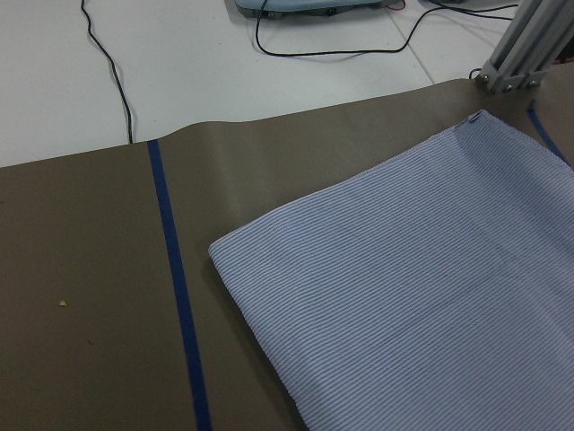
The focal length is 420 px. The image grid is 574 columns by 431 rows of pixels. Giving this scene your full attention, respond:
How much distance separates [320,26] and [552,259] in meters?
0.491

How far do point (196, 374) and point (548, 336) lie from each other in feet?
0.916

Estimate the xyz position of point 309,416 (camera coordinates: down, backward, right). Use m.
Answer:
(0.139, -0.294, 0.016)

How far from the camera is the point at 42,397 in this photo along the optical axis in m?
0.289

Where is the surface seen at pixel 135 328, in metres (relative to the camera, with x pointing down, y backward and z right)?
(0.084, -0.317, -0.115)

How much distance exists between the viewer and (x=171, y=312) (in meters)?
0.324

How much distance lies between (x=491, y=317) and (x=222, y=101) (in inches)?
16.70

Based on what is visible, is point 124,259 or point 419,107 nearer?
point 124,259

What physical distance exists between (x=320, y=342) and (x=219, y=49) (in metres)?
0.482

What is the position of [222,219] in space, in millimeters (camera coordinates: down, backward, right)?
(1, -368, -57)

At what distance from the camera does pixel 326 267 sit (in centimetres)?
35.1

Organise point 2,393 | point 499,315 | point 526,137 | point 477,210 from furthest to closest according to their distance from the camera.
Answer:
1. point 526,137
2. point 477,210
3. point 499,315
4. point 2,393

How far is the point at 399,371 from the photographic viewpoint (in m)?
0.314

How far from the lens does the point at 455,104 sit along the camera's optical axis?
0.455 meters

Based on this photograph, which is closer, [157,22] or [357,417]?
[357,417]

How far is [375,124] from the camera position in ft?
1.424

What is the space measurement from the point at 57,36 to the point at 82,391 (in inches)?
21.43

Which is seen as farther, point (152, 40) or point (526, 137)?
point (152, 40)

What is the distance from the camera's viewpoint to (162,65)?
1.972 ft

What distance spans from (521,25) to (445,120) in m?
0.113

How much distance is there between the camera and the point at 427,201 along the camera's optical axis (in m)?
0.391

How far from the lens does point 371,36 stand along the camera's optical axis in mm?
668

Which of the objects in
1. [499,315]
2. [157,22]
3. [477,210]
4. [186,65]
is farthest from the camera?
[157,22]
